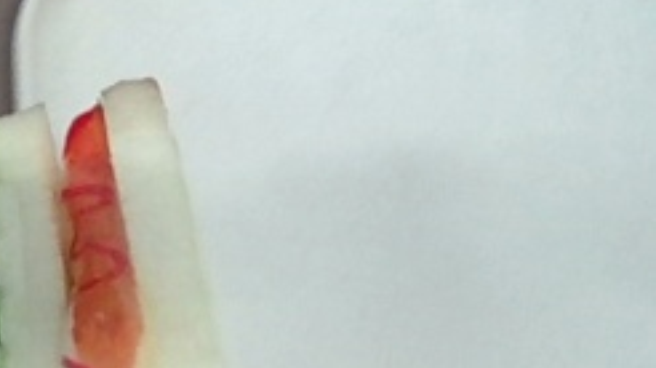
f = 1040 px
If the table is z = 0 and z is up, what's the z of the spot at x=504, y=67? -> roughly 0.0 centimetres
